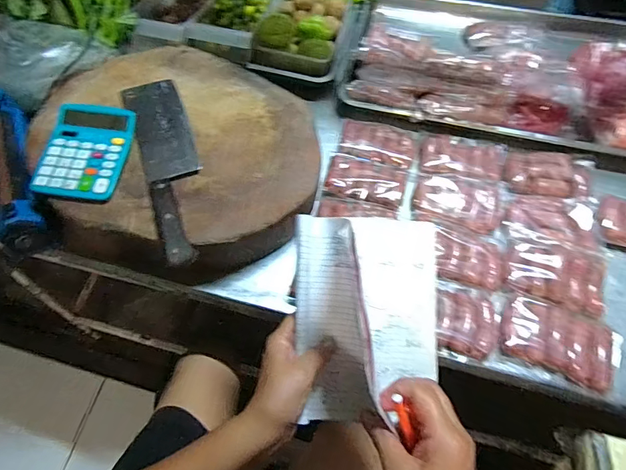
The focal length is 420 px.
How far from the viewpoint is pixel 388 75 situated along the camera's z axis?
77.8cm

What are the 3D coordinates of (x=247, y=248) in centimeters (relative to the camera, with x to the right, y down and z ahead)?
(-9.9, 1.7, 59.6)

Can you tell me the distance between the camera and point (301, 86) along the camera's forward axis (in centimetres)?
81.4

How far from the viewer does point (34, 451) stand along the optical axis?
3.463 feet

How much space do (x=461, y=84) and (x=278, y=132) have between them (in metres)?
0.340

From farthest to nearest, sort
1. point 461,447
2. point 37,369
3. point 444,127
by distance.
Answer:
point 37,369 → point 444,127 → point 461,447

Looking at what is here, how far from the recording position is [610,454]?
1.633 ft

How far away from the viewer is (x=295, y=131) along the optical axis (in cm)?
65.1

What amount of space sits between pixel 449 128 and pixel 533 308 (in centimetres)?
33.9

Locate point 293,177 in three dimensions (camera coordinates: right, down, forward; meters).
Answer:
(-0.032, -0.087, 0.611)

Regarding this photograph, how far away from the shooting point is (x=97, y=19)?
0.656m

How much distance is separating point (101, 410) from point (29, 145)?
2.627ft

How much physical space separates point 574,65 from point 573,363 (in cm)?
56.7

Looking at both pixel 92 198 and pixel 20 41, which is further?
pixel 20 41

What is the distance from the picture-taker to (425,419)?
363 millimetres

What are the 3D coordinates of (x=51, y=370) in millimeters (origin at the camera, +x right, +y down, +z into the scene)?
(-727, 371, 1108)

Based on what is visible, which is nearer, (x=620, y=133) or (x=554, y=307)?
(x=554, y=307)

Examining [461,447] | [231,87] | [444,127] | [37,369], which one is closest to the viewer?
[461,447]

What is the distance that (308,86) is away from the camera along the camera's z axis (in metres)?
0.816

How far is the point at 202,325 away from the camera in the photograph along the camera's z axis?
48.66 inches

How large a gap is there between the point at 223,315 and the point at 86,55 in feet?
2.709

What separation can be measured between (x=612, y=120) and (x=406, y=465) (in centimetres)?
68.7

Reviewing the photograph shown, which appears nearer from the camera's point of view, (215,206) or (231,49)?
(215,206)
